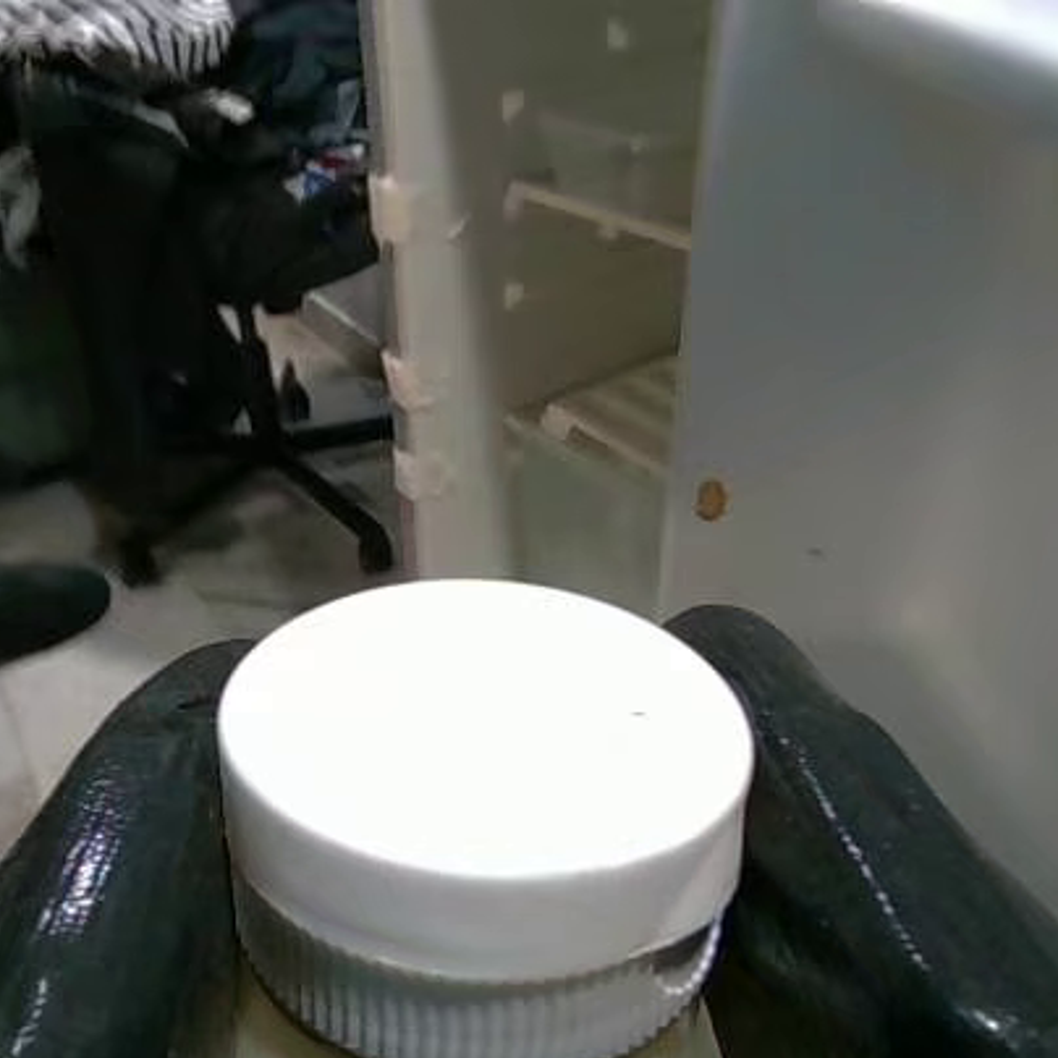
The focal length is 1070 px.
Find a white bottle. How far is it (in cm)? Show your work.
Pixel: (488, 773)
Edge pixels: (240, 921), (719, 918)
Span in the image = sqrt((719 - 240)^2 + (921 - 918)^2) = 479 px
Real span ≈ 3.1 cm
Distance = focal length * real span / span in the image = 1070 * 3.1 / 479 = 6.9 cm
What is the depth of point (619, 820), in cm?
6.3
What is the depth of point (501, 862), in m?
0.060
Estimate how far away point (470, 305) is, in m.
0.714
